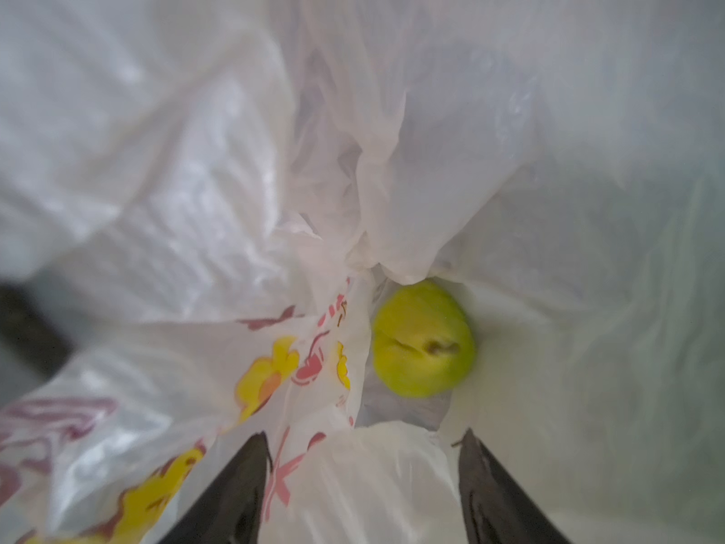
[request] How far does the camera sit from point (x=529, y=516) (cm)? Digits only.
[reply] 6.3
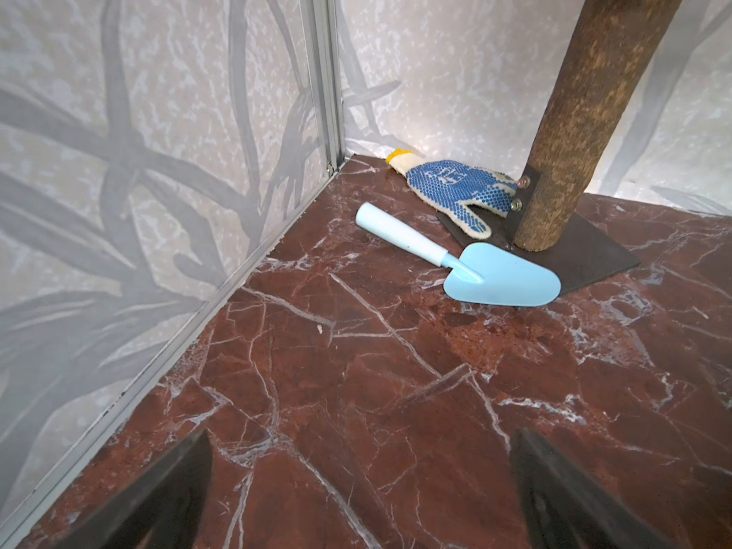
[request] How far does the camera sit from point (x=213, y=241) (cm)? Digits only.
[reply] 34.5
